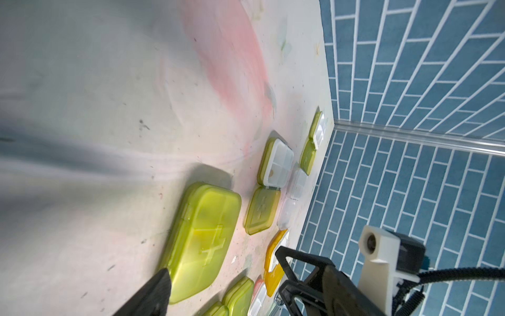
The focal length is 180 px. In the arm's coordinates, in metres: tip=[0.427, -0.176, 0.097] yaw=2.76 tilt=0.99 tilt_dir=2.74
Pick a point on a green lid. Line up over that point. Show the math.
Green lid: pixel (200, 235)
Where the gripper would land: (158, 212)
Offset right in the picture ≈ 0.019 m
Offset up in the picture ≈ -0.028 m
Picture right, in the arm's axes = (cos(yaw), sin(yaw)) = (cos(2.76), sin(2.76)) = (-0.928, 0.372)
Picture up, in the arm's axes = (-sin(yaw), cos(yaw)) = (-0.372, -0.928)
Move = offset right × picture right + offset up × picture up = 0.019 × (-0.928, 0.372) + (-0.028) × (-0.372, -0.928) = (-0.007, 0.033) m
New position = tip + move = (0.427, -0.176) + (-0.007, 0.033) = (0.420, -0.143) m
Length of the move = √((-0.007)² + 0.033²) = 0.034 m
Lined up before moving (within 0.02 m)? 0.034 ≥ 0.02, so no
